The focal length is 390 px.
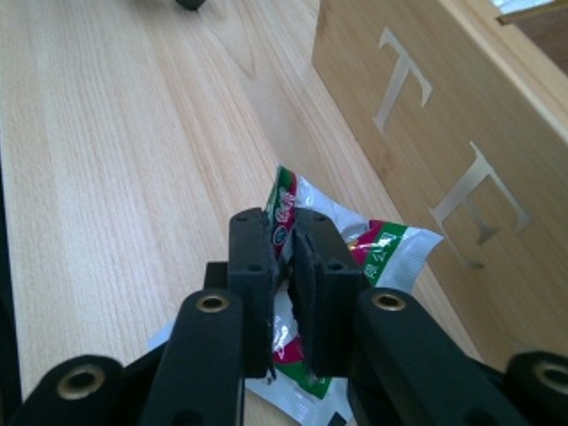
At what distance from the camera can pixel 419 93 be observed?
0.130m

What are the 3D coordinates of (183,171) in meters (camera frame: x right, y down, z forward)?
(-0.044, -0.018, 0.165)

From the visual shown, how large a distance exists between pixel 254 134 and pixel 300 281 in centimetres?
10.4

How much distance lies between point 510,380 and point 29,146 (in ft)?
0.631

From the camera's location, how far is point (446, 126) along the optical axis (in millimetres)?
123

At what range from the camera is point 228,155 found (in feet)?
0.560

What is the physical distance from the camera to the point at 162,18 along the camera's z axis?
21.2cm

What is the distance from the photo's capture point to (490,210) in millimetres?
117

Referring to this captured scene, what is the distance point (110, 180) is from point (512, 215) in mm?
146

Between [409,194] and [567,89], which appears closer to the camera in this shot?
[567,89]

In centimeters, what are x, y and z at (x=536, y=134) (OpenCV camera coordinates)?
(5.8, -1.8, 9.5)

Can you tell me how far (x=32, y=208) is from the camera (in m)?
0.152

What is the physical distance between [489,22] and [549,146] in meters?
0.037

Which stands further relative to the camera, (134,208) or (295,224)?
(134,208)

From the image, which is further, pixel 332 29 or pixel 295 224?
pixel 332 29

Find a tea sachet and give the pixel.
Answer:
(380, 247)

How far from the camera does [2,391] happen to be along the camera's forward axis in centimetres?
16.3

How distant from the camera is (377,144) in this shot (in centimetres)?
16.4
